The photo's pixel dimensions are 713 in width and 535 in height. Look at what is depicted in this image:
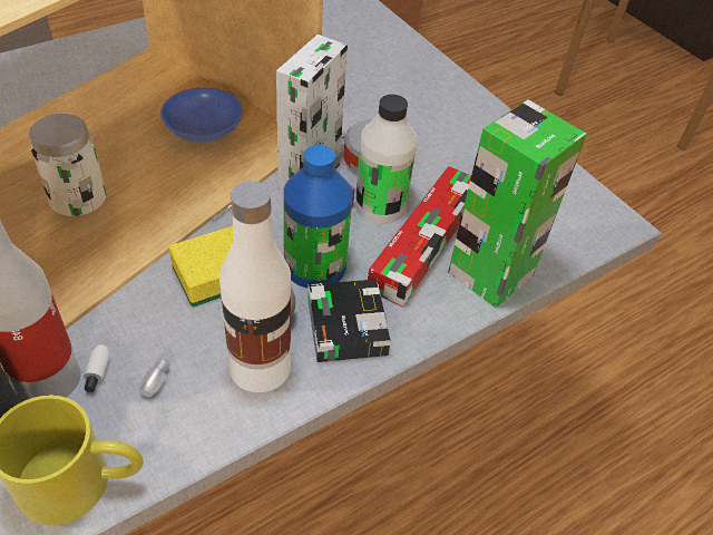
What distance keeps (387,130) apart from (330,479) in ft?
2.543

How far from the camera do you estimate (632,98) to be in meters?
2.203

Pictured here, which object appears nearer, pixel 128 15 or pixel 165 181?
pixel 165 181

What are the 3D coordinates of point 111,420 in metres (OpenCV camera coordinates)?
(-0.224, 0.141, 0.679)

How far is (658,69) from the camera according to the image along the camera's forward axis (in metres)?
2.317

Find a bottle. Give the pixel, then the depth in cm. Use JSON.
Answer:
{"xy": [255, 294], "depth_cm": 60.2}

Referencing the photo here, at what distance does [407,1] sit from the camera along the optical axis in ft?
6.464

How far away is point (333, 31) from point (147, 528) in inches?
34.62

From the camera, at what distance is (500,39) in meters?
2.371

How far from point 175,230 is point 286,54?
255 millimetres

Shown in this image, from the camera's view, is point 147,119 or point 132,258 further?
point 147,119

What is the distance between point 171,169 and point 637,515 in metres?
1.027

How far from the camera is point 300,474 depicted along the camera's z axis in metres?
1.347

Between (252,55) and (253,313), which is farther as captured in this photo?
(252,55)

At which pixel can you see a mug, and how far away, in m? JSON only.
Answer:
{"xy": [50, 447], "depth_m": 0.653}

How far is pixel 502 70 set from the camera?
225.4 centimetres

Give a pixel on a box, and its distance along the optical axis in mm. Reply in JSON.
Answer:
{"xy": [421, 237], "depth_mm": 809}

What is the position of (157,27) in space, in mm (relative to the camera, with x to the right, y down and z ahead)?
(-276, -333, 1025)

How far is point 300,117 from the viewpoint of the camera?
793mm

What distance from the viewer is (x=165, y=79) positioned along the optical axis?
1018 millimetres
